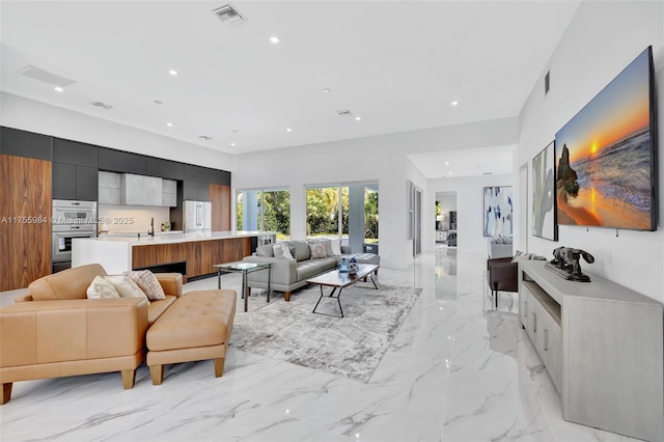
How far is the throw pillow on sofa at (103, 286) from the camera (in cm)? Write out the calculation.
Endpoints: (86, 295), (120, 296)
Physical size ≈ 28.2 cm
Apparent size = √((120 - 86)² + (296 - 295)²) = 34 px
Focal length ≈ 290 px
Depth = focal length · physical size / apparent size = 290 · 28.2 / 34 = 240.5 cm
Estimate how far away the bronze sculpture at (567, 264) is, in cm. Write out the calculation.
Endpoints: (552, 253), (594, 261)
Physical size ≈ 33.8 cm
Apparent size = √((594 - 552)² + (261 - 253)²) = 43 px
Depth = focal length · physical size / apparent size = 290 · 33.8 / 43 = 228.0 cm
